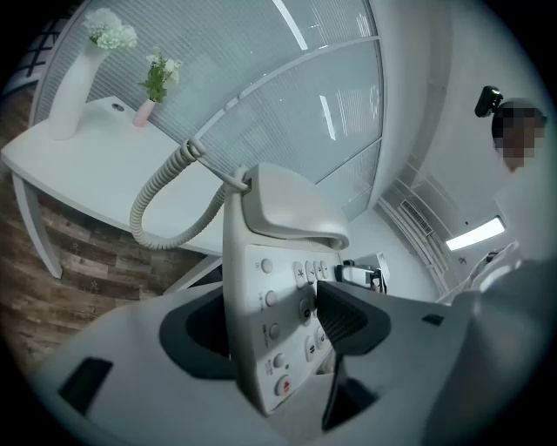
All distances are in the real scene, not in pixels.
* **distance the spot at x=180, y=139 to the spot at x=385, y=203:** 145 inches
* **the telephone observed depth:** 3 inches
* **the spot at x=191, y=220 z distance from camera:** 15 inches
